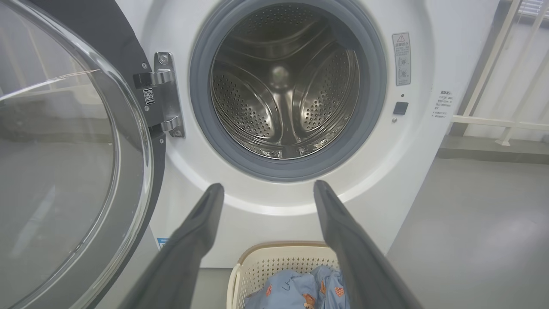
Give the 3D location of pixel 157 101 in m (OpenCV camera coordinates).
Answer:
(-0.172, -0.098, 0.319)

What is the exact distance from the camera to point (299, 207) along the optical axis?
482 millimetres

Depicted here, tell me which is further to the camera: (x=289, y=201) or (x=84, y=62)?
(x=289, y=201)

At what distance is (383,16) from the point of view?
0.309 metres

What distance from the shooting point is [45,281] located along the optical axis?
0.716 feet

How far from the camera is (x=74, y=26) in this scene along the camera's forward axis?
0.649 feet

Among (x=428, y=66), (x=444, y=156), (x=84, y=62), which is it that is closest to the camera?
(x=84, y=62)

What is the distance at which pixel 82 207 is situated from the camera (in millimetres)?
257

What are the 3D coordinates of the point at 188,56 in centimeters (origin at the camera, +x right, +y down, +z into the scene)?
(-13.1, -17.4, 33.4)

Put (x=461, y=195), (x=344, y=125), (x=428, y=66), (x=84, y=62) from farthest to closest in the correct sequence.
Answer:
(x=461, y=195)
(x=344, y=125)
(x=428, y=66)
(x=84, y=62)

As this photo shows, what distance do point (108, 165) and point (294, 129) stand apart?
0.584 meters

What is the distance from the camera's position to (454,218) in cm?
82.8

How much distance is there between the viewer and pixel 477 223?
0.802 metres

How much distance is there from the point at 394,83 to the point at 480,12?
14.7cm

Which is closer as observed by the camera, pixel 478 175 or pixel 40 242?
pixel 40 242

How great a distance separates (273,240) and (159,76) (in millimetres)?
414

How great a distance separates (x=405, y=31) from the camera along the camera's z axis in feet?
1.048

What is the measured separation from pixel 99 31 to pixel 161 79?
106 millimetres

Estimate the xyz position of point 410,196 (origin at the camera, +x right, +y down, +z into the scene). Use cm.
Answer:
(30.2, 6.7, 45.5)

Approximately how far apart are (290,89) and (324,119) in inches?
6.44

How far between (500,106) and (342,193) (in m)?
1.557

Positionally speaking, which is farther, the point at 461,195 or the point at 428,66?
the point at 461,195

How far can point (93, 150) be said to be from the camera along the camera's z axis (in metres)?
0.261
